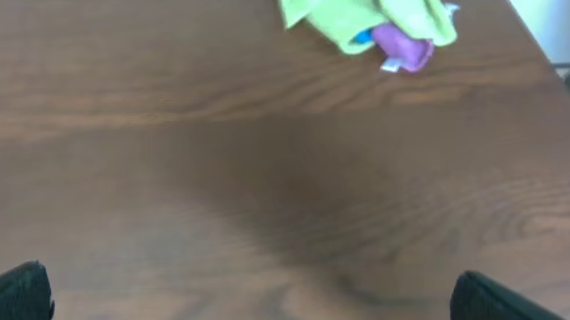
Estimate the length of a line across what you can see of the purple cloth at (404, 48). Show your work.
Real size ≈ 7.1 cm
Edges: (373, 35), (428, 59)
Size in the image = √((428 - 373)² + (59 - 35)²) = 60 px
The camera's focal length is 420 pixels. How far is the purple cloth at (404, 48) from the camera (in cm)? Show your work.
Distance = focal length · real size / size in the image = 420 · 7.1 / 60 = 49.7 cm
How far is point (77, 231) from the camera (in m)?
0.369
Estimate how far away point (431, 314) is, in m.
0.383
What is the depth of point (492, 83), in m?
0.539
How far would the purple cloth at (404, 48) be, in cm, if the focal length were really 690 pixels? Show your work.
Distance = focal length · real size / size in the image = 690 · 7.1 / 60 = 81.7 cm
